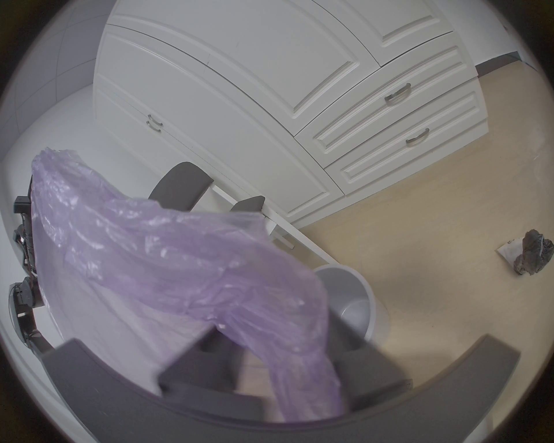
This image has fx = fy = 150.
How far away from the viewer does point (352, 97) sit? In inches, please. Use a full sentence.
Point (352, 97) sits 14.5 in from the camera.
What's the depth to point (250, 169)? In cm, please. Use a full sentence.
The estimated depth of point (250, 169) from the camera is 68.7 cm.
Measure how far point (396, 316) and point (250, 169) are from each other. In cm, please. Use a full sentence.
Measured point to point, point (396, 316) and point (250, 169) are 79.6 cm apart.
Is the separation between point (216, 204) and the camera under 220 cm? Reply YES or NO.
YES
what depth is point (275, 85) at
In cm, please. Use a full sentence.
Measured from the camera, point (275, 85) is 39.6 cm away.
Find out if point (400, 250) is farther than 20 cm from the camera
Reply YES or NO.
YES
